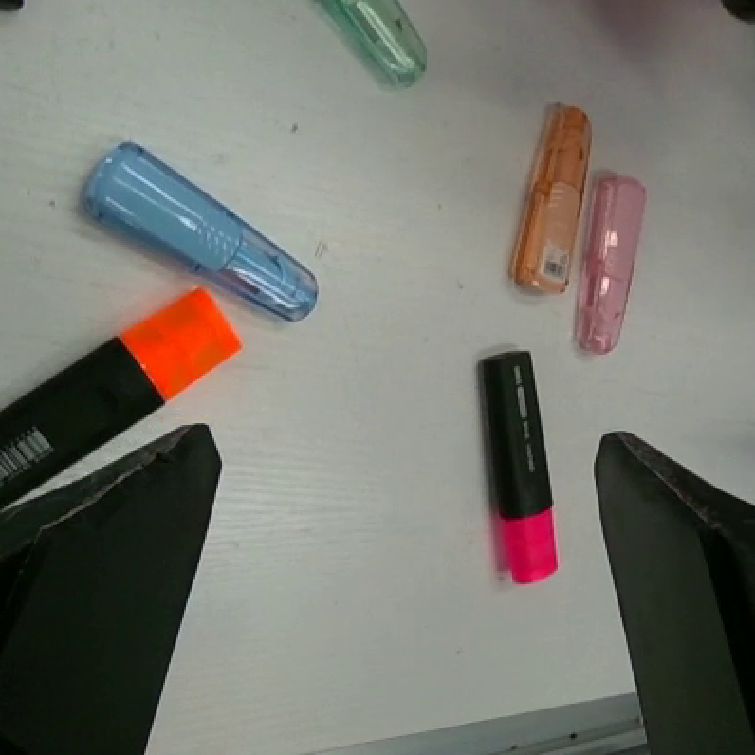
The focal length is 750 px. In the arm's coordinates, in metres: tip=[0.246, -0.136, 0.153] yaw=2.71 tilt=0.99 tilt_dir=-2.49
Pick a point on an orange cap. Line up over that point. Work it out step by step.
Orange cap: at (188, 336)
Where the gripper would land: (188, 390)
Error right in the image ≈ -0.004 m
Error up in the image ≈ 0.019 m
Image right, in the arm's axes = (cos(yaw), sin(yaw)) = (cos(2.71), sin(2.71)) = (-0.908, 0.418)
Image up, in the arm's axes = (-sin(yaw), cos(yaw)) = (-0.418, -0.908)
Move = error right · image right + error up · image up = -0.004 · (-0.908, 0.418) + 0.019 · (-0.418, -0.908) = (-0.004, -0.019) m
Target = tip + move = (0.246, -0.136) + (-0.004, -0.019) = (0.242, -0.155) m
Distance to move = √((-0.004)² + (-0.019)²) = 0.019 m
Already lined up (within 0.02 m)? 0.019 < 0.02, so yes
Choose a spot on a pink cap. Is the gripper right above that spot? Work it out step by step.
Pink cap: at (530, 545)
Where the gripper would land: (188, 390)
Error right in the image ≈ 0.147 m
Error up in the image ≈ -0.076 m
Image right, in the arm's axes = (cos(yaw), sin(yaw)) = (cos(2.71), sin(2.71)) = (-0.908, 0.418)
Image up, in the arm's axes = (-sin(yaw), cos(yaw)) = (-0.418, -0.908)
Move = error right · image right + error up · image up = 0.147 · (-0.908, 0.418) + (-0.076) · (-0.418, -0.908) = (-0.102, 0.130) m
Target = tip + move = (0.246, -0.136) + (-0.102, 0.130) = (0.144, -0.006) m
Distance to move = √((-0.102)² + 0.130²) = 0.165 m
Lined up (within 0.02 m)? 0.165 ≥ 0.02, so no
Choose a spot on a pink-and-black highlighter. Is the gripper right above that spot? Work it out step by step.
Pink-and-black highlighter: at (522, 492)
Where the gripper would land: (188, 390)
Error right in the image ≈ 0.142 m
Error up in the image ≈ -0.052 m
Image right, in the arm's axes = (cos(yaw), sin(yaw)) = (cos(2.71), sin(2.71)) = (-0.908, 0.418)
Image up, in the arm's axes = (-sin(yaw), cos(yaw)) = (-0.418, -0.908)
Move = error right · image right + error up · image up = 0.142 · (-0.908, 0.418) + (-0.052) · (-0.418, -0.908) = (-0.107, 0.107) m
Target = tip + move = (0.246, -0.136) + (-0.107, 0.107) = (0.139, -0.029) m
Distance to move = √((-0.107)² + 0.107²) = 0.151 m
Lined up (within 0.02 m)? 0.151 ≥ 0.02, so no
